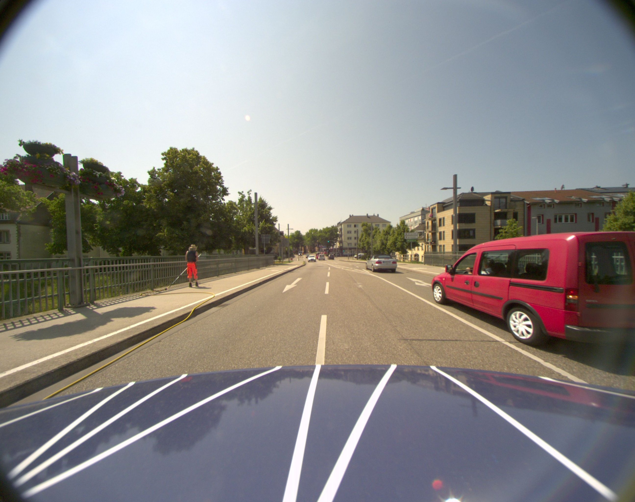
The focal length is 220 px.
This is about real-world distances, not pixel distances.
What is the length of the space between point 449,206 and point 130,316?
4948 cm

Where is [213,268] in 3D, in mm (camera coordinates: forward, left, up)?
(12748, 6049, -839)

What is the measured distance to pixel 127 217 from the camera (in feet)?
90.1

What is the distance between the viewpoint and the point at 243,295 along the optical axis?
890cm

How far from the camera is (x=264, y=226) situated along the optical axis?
92.8 ft

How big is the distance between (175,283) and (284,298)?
5226mm

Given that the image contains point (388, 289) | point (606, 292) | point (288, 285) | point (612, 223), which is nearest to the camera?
point (606, 292)

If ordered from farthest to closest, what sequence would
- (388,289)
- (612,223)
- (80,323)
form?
(612,223), (388,289), (80,323)

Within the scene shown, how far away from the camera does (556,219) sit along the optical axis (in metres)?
37.4

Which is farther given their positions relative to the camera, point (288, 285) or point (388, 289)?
point (288, 285)

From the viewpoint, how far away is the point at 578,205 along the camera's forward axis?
37060 millimetres

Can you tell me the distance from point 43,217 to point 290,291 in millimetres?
57542

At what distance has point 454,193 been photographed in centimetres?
1655

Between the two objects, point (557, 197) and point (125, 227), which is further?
point (557, 197)

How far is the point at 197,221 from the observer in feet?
86.1

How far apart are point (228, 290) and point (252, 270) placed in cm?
998

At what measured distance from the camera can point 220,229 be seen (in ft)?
97.0

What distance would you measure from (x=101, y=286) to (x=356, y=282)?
10047 mm

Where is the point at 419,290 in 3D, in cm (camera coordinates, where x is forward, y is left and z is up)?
(928, -421, -154)

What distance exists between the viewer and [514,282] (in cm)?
407

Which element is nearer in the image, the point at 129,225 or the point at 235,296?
the point at 235,296

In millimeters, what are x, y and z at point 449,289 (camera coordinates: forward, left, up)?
(5724, -3354, -916)

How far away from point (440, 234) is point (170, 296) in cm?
4768
